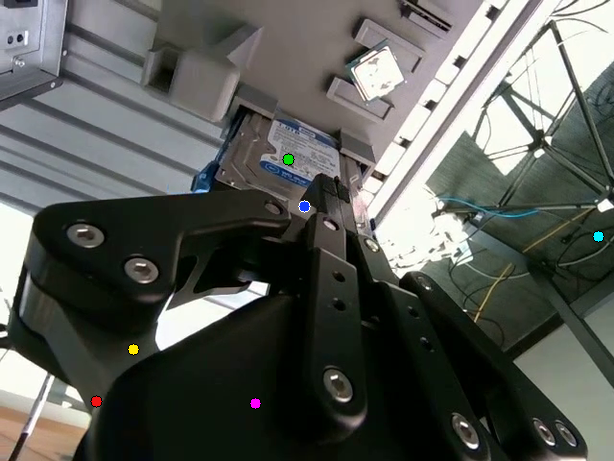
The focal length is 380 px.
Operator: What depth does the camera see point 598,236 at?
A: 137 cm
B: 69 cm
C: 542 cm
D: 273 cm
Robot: A
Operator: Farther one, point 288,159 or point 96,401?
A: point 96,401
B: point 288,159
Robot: B
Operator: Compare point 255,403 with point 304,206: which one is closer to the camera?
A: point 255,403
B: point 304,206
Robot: A
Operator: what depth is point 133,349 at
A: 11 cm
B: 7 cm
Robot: B
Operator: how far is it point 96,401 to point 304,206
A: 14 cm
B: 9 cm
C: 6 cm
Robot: B
